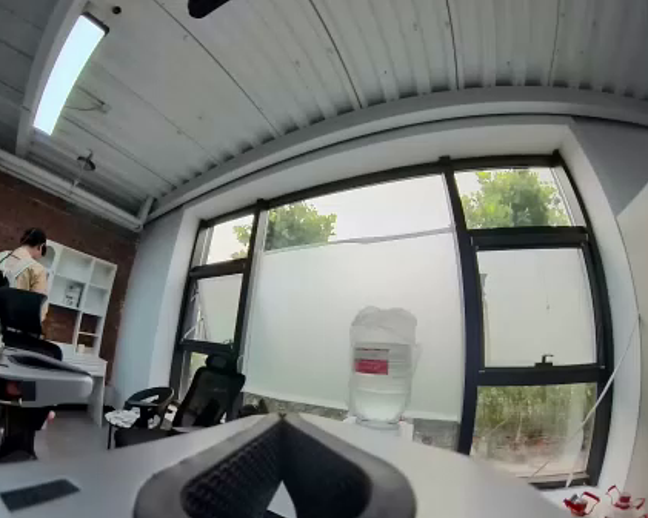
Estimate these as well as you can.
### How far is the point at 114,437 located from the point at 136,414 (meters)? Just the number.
0.47

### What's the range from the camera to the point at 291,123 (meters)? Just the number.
1.78

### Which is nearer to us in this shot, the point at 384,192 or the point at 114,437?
point at 114,437

